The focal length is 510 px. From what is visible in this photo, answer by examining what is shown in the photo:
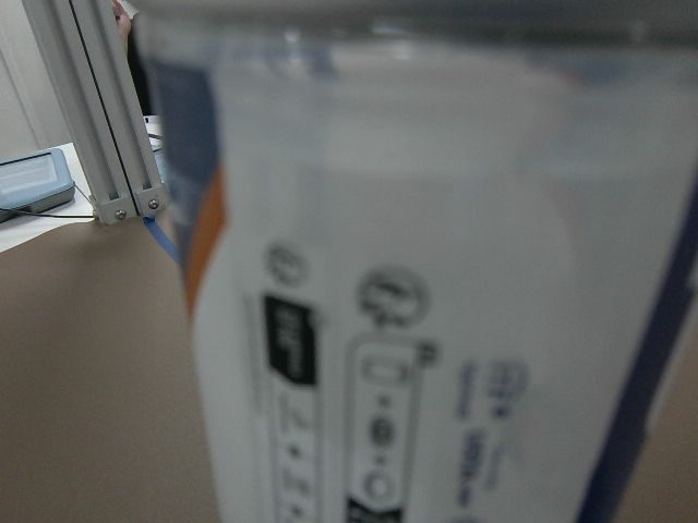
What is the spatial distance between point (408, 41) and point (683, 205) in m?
0.067

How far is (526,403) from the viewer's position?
9.9 cm

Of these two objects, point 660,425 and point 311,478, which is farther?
point 660,425

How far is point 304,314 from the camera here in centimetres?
9.5

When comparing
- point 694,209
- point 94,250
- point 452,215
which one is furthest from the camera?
point 94,250

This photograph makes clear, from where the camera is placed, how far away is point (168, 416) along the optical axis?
28.7cm

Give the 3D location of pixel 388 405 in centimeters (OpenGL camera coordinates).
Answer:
(0.8, -2.7, -9.7)

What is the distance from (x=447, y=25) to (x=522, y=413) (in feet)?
0.253

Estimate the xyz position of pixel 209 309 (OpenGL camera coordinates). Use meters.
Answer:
(-0.031, -0.010, -0.112)

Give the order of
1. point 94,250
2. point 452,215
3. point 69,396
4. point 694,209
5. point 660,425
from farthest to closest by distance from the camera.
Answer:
point 94,250, point 69,396, point 660,425, point 694,209, point 452,215

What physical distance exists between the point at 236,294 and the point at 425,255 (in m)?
0.040

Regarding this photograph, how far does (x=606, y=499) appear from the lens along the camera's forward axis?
0.417ft

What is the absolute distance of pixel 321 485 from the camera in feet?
0.345

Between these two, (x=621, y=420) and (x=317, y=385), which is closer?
(x=317, y=385)

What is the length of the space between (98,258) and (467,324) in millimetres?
424

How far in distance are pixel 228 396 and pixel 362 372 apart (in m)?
0.038

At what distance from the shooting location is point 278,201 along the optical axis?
9.3cm

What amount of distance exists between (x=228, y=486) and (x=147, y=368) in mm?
215

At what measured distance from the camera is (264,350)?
4.04 inches

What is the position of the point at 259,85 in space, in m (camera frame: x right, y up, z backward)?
(-0.017, 0.033, -0.094)

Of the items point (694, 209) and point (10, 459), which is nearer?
point (694, 209)

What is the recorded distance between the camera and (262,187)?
0.309ft

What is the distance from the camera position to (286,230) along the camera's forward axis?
3.67 inches
